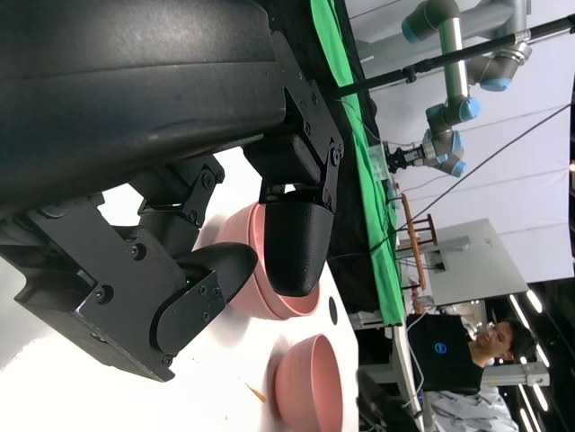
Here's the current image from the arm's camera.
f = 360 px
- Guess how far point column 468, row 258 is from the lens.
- About 178.0 cm
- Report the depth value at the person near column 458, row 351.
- About 181.2 cm
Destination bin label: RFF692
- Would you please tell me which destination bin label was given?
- The destination bin label given is RFF692.
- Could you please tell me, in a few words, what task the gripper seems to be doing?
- Picking up or stacking bowls
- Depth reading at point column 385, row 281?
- About 122.2 cm
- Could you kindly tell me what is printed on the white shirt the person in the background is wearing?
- The person's shirt is actually black rather than white, and it has a small blue round mark on it.
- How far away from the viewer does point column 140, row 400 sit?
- About 23.1 cm
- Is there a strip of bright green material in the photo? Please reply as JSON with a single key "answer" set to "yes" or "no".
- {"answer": "yes"}
